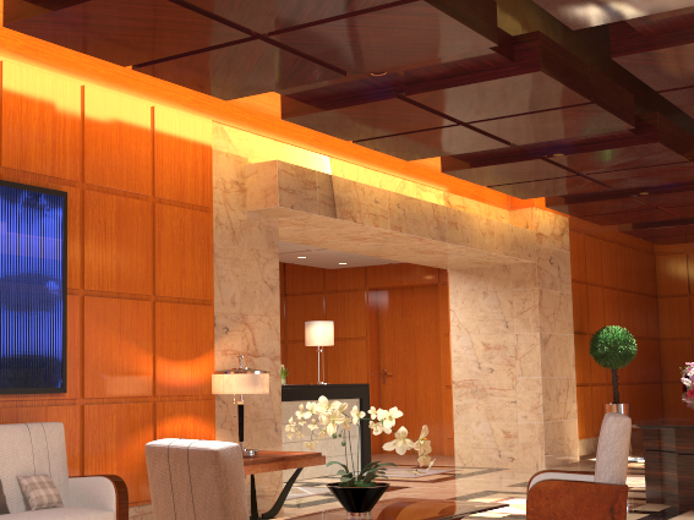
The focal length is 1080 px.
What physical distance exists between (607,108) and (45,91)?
438 cm

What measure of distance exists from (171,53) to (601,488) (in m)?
3.71

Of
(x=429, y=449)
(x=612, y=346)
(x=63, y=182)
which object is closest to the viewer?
(x=429, y=449)

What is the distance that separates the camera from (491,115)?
8820 millimetres

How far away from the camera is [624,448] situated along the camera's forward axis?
6.39 meters

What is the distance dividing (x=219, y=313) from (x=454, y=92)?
2.85 meters

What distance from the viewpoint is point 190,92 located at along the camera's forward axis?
9215 millimetres

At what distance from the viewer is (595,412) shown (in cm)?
1742

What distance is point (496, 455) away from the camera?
1494 cm

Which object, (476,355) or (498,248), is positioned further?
(476,355)

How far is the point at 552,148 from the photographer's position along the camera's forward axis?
10573mm

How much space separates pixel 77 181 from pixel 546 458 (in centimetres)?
876

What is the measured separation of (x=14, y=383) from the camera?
717 cm

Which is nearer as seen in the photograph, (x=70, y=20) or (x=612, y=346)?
(x=70, y=20)

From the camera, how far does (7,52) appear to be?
24.5ft

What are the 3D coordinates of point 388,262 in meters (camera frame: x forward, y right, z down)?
(16.27, 0.61, 0.04)

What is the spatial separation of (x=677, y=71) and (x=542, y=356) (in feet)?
24.8

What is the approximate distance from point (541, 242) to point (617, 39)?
25.9ft

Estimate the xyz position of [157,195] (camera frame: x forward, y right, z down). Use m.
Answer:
(8.69, -1.54, -0.53)

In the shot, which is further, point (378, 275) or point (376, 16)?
point (378, 275)

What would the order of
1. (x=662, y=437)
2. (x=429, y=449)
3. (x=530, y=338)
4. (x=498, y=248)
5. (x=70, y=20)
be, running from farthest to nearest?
(x=530, y=338) > (x=498, y=248) > (x=662, y=437) > (x=70, y=20) > (x=429, y=449)

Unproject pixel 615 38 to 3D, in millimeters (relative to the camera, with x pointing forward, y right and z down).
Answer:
(7350, 1763, -1464)

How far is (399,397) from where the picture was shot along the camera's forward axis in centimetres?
1765
